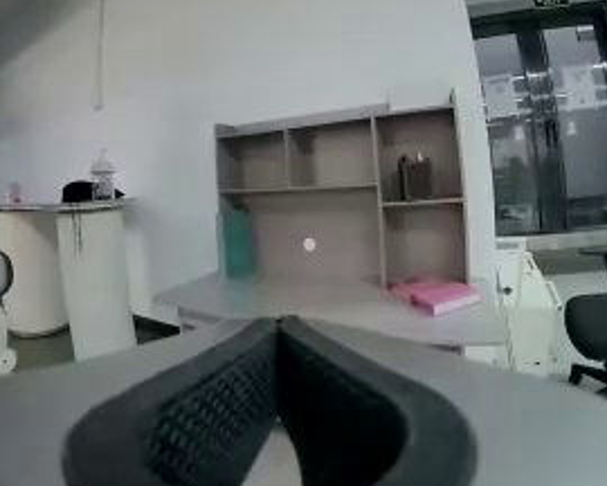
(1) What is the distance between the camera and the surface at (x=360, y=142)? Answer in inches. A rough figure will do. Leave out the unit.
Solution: 46
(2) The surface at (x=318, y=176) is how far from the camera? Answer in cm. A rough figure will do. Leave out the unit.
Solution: 126
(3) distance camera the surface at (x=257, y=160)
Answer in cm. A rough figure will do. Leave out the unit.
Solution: 135
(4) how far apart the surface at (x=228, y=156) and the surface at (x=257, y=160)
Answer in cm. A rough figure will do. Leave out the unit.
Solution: 12
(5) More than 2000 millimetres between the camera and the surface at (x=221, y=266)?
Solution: no
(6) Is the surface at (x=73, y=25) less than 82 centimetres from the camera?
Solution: no
